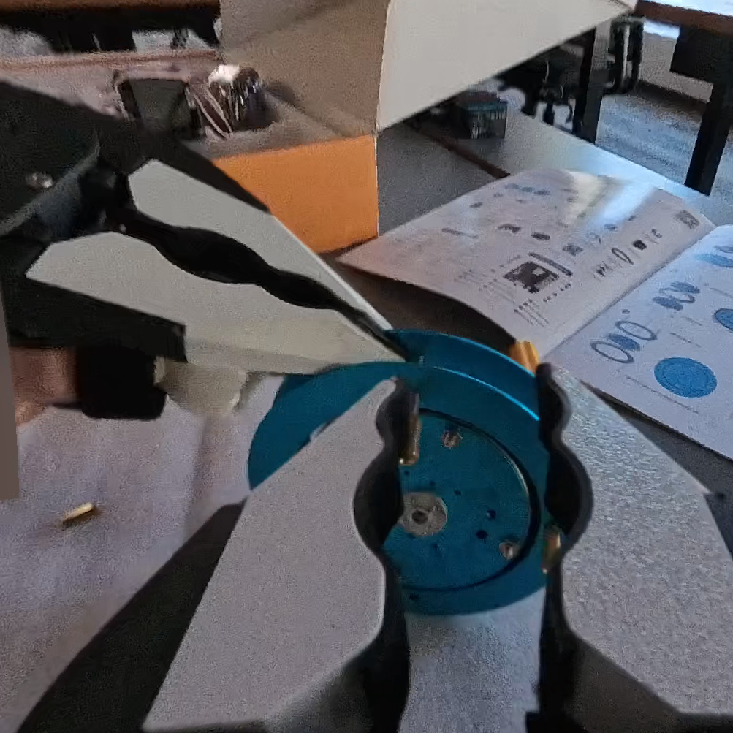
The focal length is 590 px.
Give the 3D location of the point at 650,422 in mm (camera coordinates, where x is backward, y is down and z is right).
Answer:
(-322, 34, 169)

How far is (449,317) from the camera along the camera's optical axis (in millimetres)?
427

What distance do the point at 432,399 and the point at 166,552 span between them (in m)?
0.159

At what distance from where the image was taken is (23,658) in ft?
0.790

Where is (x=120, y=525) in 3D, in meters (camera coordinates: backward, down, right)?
(-0.289, 0.075, -0.108)

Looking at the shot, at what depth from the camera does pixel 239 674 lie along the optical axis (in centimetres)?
6.9

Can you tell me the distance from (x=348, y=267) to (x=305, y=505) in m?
0.409

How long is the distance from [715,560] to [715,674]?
1.9 cm

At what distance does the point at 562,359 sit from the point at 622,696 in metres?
0.334

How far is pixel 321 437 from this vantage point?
112 mm

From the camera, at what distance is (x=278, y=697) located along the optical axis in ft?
0.213

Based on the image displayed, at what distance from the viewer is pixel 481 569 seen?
216 millimetres

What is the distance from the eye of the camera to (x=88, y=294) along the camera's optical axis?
17.6 centimetres

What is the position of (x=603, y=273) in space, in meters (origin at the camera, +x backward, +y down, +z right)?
(-0.441, -0.071, 0.186)

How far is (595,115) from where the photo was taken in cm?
199.6

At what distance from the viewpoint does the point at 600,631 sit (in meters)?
0.065
